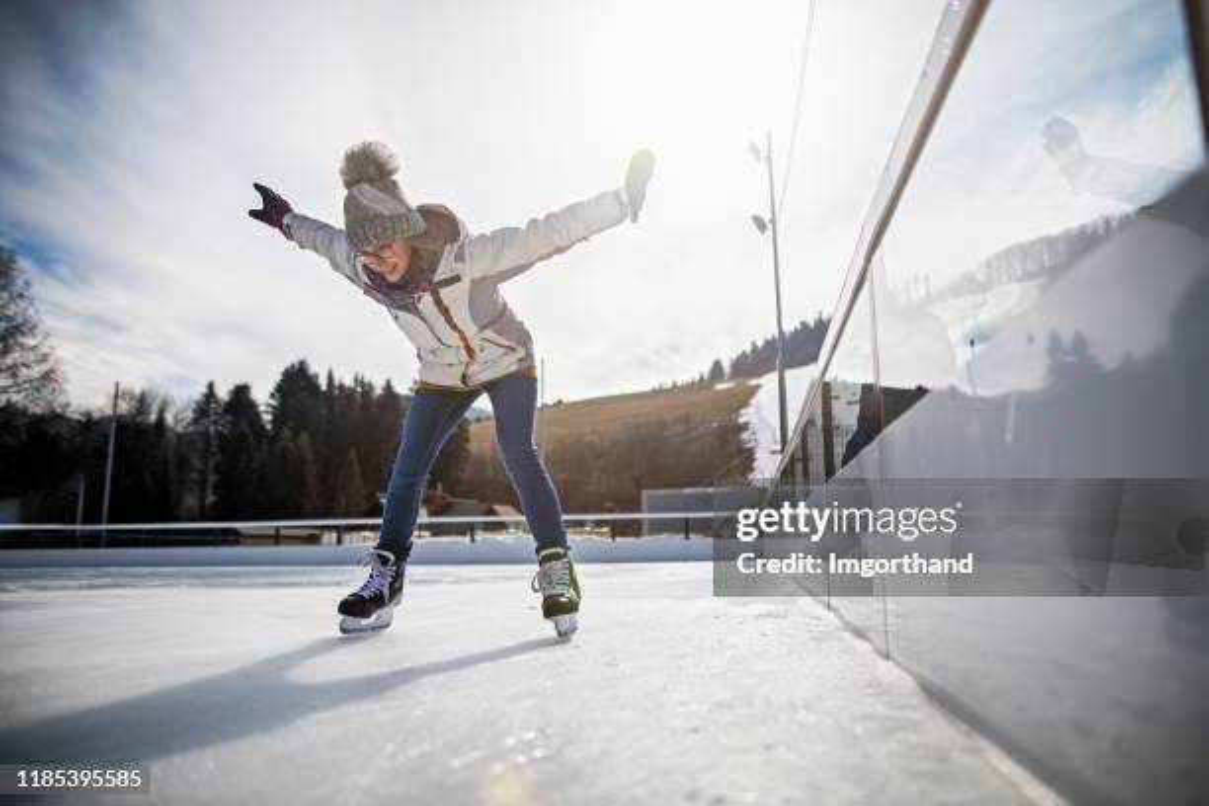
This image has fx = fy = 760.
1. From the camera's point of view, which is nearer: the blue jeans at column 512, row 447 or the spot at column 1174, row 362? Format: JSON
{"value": "spot at column 1174, row 362"}
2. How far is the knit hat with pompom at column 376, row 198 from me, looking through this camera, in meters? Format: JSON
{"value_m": 2.354}
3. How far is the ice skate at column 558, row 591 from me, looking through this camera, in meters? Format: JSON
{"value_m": 2.292}
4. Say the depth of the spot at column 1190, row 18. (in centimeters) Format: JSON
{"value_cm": 90.6}
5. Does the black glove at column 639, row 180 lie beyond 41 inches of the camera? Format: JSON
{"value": true}
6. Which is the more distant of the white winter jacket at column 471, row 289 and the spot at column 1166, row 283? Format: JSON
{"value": "white winter jacket at column 471, row 289"}
